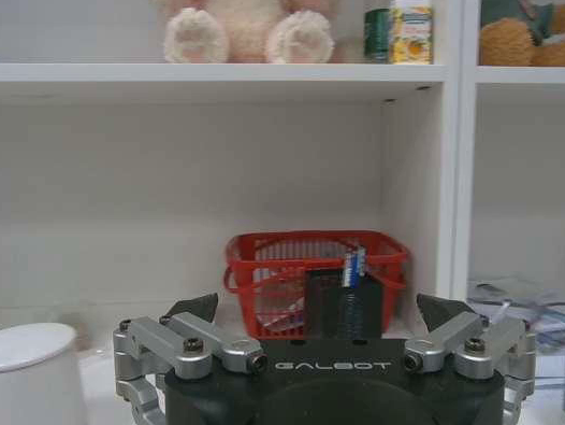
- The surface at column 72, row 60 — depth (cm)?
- 65 centimetres
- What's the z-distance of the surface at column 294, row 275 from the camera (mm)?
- 533 millimetres
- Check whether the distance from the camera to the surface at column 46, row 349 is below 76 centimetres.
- Yes
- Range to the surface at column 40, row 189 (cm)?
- 68 centimetres
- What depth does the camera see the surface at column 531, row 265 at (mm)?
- 747 millimetres
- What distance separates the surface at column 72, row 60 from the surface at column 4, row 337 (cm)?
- 45 centimetres
